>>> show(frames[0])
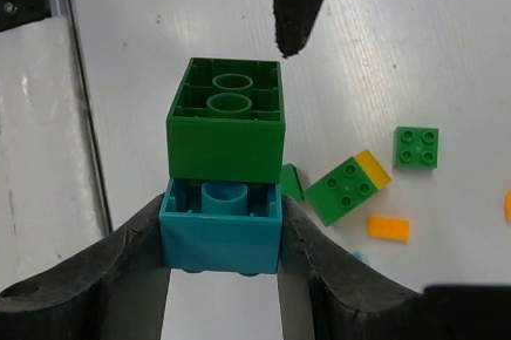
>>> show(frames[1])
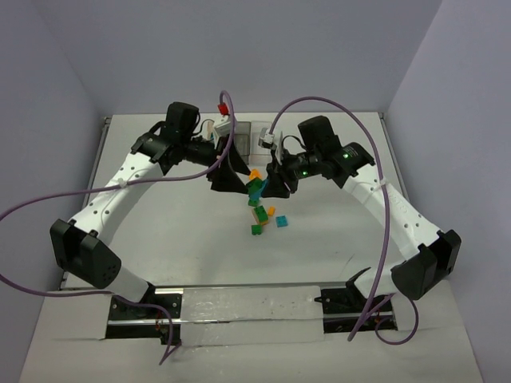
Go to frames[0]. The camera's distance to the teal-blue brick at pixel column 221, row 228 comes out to 4.6 in.
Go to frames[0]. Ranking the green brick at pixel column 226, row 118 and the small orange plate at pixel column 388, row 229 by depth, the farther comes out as the small orange plate.
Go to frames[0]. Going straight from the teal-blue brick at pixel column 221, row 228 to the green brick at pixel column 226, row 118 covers 1.2 in.
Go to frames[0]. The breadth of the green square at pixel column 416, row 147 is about 1.3 in.
